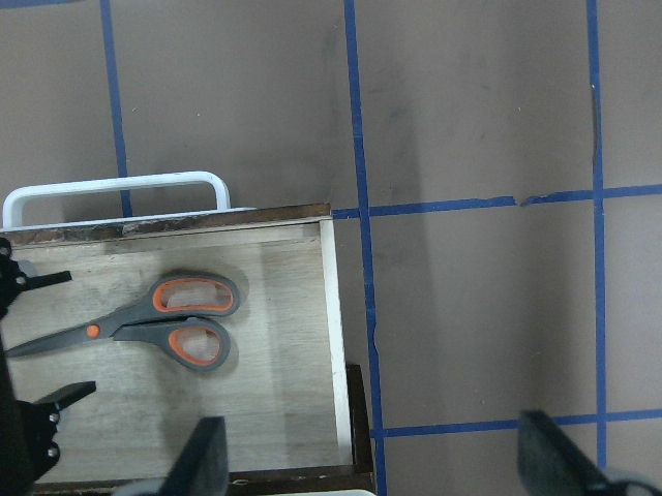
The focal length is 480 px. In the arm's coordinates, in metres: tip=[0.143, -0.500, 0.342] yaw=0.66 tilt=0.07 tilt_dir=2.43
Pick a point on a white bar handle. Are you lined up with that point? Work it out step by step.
White bar handle: at (19, 196)
Where the gripper would land: (352, 293)
Gap right in the picture ≈ -0.245 m
Gap up in the picture ≈ 0.097 m
Picture right, in the arm's axes = (cos(yaw), sin(yaw)) = (cos(0.66), sin(0.66)) = (0.790, 0.613)
Picture up, in the arm's axes = (-sin(yaw), cos(yaw)) = (-0.613, 0.790)
Move = gap right × picture right + gap up × picture up = -0.245 × (0.790, 0.613) + 0.097 × (-0.613, 0.790) = (-0.253, -0.074) m
New position = tip + move = (0.143, -0.500) + (-0.253, -0.074) = (-0.110, -0.574) m
Length of the move = √((-0.253)² + (-0.074)²) = 0.264 m
Lined up (within 0.02 m)? 0.264 ≥ 0.02, so no
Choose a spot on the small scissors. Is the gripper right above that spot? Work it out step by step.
Small scissors: at (163, 319)
Where the gripper would land: (352, 293)
Gap right in the picture ≈ -0.152 m
Gap up in the picture ≈ -0.002 m
Picture right, in the arm's axes = (cos(yaw), sin(yaw)) = (cos(0.66), sin(0.66)) = (0.790, 0.613)
Picture up, in the arm's axes = (-sin(yaw), cos(yaw)) = (-0.613, 0.790)
Move = gap right × picture right + gap up × picture up = -0.152 × (0.790, 0.613) + (-0.002) × (-0.613, 0.790) = (-0.119, -0.095) m
New position = tip + move = (0.143, -0.500) + (-0.119, -0.095) = (0.024, -0.595) m
Length of the move = √((-0.119)² + (-0.095)²) = 0.152 m
Lined up (within 0.02 m)? 0.152 ≥ 0.02, so no
